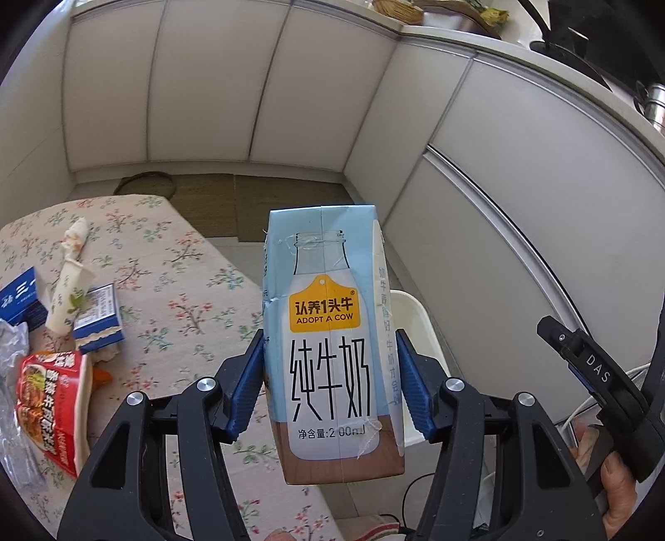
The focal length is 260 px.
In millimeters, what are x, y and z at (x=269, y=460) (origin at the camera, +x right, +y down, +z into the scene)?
(-59, 176, 186)

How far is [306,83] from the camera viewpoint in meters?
0.702

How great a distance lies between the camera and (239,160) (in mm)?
865

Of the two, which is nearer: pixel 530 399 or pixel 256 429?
pixel 530 399

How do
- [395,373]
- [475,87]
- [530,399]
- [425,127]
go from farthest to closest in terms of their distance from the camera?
[425,127], [475,87], [395,373], [530,399]

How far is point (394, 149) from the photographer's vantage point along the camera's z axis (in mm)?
735

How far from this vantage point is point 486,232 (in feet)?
1.562

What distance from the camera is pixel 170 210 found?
1.159 feet

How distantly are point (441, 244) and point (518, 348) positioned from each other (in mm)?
317

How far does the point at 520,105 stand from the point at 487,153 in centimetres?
14.9

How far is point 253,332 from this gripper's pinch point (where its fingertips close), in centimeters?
17.4

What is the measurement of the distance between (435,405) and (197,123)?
3.162ft

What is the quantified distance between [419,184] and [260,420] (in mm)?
665

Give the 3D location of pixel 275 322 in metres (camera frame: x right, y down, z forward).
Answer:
(-0.021, 0.019, 0.094)

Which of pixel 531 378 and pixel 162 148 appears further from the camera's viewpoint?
pixel 162 148

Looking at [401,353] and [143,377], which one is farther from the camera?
[143,377]

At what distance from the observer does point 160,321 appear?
9.45 inches

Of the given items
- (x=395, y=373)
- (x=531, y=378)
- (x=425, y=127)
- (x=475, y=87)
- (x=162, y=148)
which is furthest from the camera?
(x=162, y=148)

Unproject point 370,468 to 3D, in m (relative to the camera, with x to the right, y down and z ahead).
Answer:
(0.014, 0.072, 0.073)

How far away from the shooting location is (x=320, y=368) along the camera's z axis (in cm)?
8.7

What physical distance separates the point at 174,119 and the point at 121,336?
0.811 m

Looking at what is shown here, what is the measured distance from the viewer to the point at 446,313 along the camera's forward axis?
592 mm

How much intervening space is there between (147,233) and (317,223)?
33.7 centimetres

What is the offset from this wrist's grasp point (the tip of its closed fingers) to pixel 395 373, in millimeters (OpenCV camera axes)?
(23, 3, -43)

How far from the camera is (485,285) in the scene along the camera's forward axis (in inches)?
19.16

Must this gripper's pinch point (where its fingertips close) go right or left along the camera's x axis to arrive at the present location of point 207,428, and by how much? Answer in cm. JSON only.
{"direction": "left", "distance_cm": 3.4}

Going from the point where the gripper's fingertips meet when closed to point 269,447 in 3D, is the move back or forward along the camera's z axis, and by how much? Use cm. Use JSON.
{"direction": "forward", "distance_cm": 6.6}
